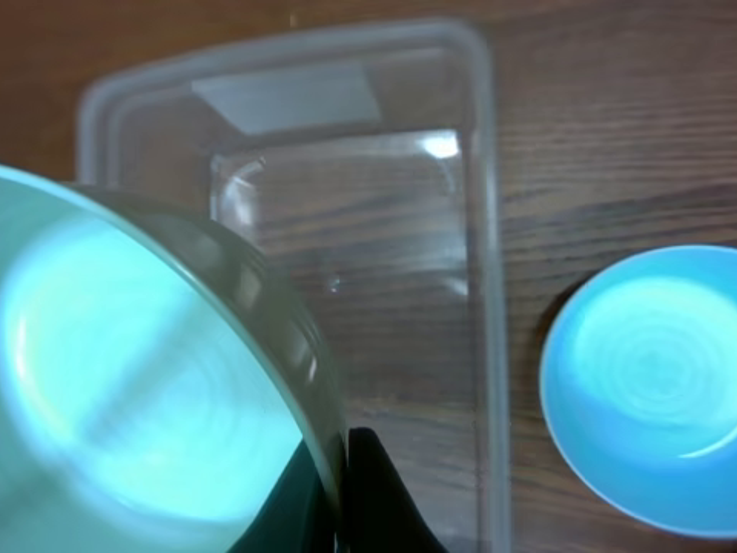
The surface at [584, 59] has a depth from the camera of 26.8 cm.
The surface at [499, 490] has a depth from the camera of 27.3 cm.
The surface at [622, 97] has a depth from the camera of 26.4 cm.
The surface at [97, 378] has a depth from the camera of 12.7 cm.
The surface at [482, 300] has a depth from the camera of 27.6 cm.
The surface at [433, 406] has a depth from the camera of 28.2 cm.
